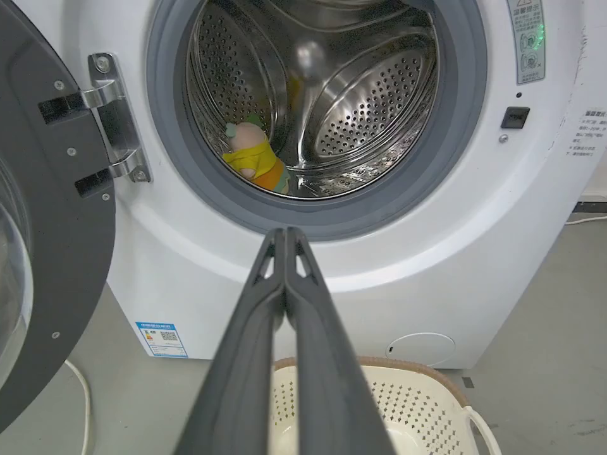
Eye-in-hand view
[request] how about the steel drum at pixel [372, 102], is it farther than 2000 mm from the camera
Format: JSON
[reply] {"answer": false}
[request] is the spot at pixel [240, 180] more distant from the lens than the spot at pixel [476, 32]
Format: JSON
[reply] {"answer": true}
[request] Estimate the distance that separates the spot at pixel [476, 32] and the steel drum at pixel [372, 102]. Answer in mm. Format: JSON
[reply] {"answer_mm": 412}
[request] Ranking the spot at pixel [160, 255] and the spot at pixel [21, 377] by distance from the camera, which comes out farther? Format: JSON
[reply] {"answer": "spot at pixel [160, 255]"}
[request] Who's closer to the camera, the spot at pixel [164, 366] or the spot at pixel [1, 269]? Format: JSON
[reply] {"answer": "spot at pixel [1, 269]"}
